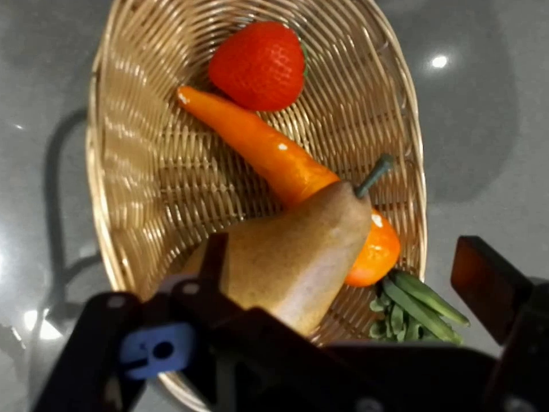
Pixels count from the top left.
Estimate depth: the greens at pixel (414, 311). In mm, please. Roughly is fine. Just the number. 206
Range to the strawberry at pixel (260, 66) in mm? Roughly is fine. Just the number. 196
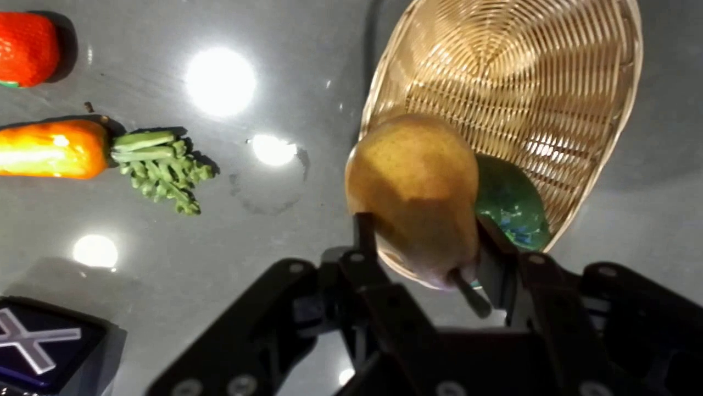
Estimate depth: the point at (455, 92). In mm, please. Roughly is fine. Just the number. 295
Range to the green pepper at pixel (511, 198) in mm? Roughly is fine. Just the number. 231
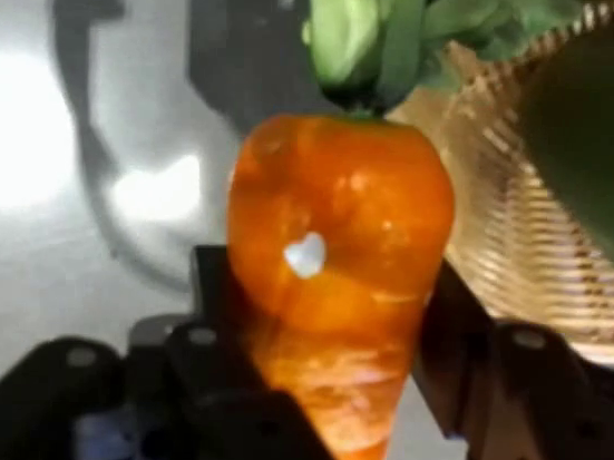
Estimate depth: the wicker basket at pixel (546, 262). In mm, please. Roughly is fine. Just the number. 253
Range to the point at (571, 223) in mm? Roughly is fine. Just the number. 259
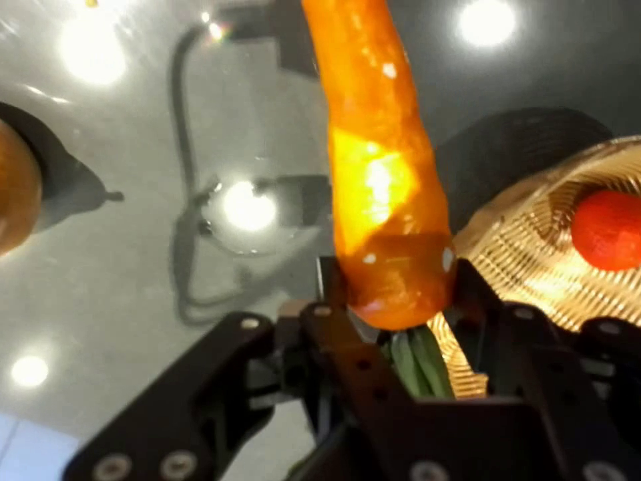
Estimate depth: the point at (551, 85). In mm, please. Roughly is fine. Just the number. 271
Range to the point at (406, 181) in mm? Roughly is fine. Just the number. 145
